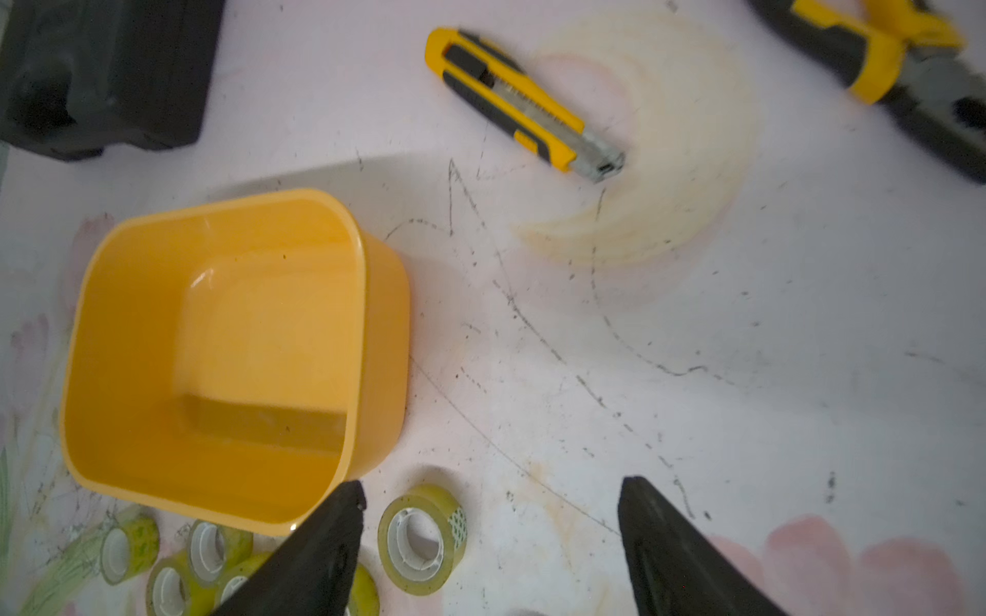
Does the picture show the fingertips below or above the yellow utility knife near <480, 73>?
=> below
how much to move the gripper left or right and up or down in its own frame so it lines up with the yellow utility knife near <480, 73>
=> 0.6 cm to the left, 11.0 cm up
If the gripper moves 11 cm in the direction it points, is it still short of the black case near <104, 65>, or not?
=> yes
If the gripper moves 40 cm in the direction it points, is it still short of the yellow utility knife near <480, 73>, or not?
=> no
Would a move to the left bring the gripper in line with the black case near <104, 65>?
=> yes
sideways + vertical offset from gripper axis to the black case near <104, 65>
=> 31.7 cm to the left, 12.4 cm up
